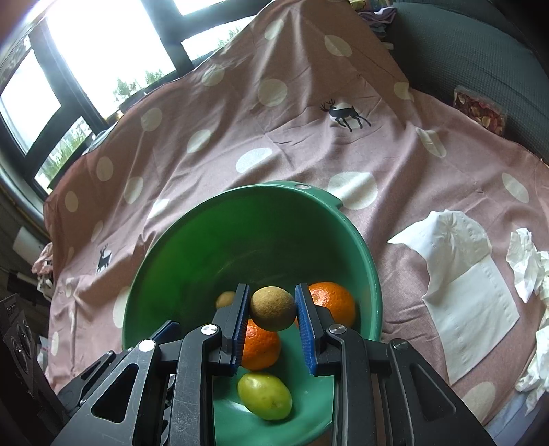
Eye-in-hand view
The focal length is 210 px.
> Please tell me the depth of the green fruit at (265, 396) as seen from the camera.
That's 11.5 centimeters.
> Is the point at (304, 204) further back in the scene than the green bowl at (192, 240)? Return a boolean.
false
> At what distance from the camera does the point at (138, 273) appear?
Around 16.9 centimeters.
> Of the point at (231, 251) and the point at (303, 80), which sits deeper in the scene?
The point at (303, 80).
> Less than 20 centimeters between the lens and the point at (106, 256)? Return a boolean.
false
> Which has more distance from the camera: the point at (163, 356) or the point at (397, 147)?
I think the point at (397, 147).
